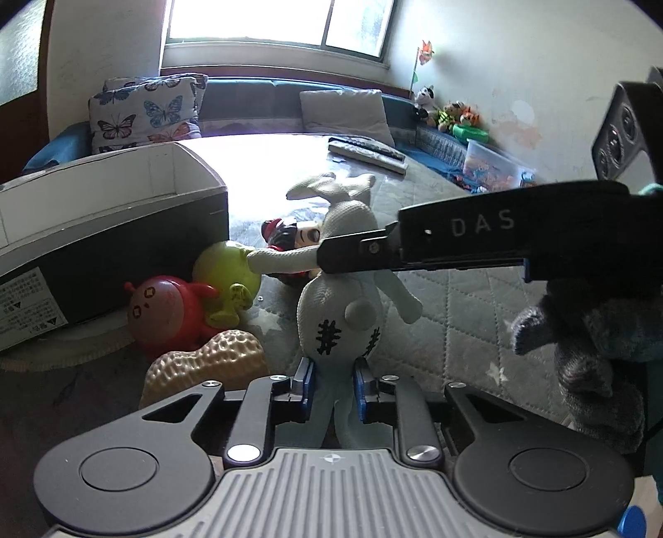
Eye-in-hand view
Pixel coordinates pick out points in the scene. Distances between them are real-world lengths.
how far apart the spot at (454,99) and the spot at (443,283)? approx 2304 millimeters
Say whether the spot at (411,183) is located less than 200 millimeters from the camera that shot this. nope
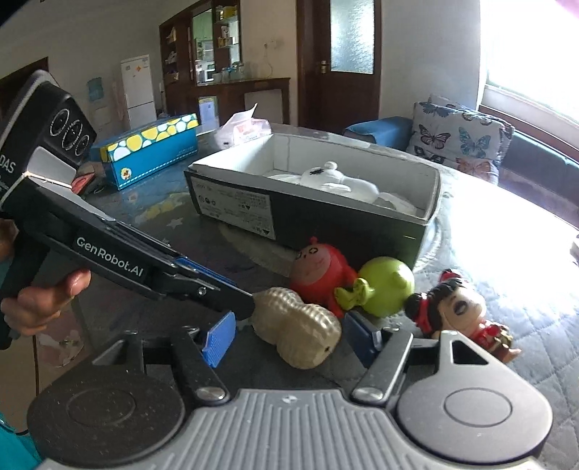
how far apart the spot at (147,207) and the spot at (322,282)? approx 320 millimeters
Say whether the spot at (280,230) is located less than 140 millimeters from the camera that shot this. nope
